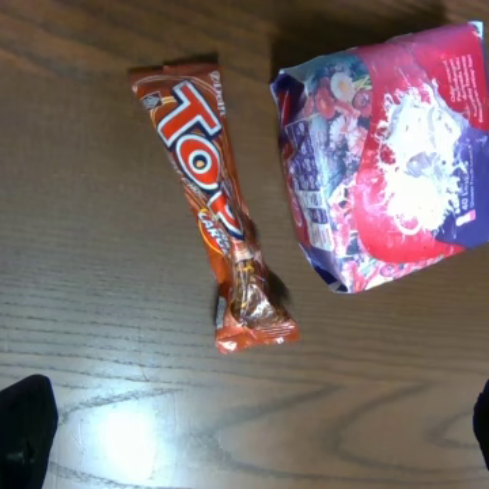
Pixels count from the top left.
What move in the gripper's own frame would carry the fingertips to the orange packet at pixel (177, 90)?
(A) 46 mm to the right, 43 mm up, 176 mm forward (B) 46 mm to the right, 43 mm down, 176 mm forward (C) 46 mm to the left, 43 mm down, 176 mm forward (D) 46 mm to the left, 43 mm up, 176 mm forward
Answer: D
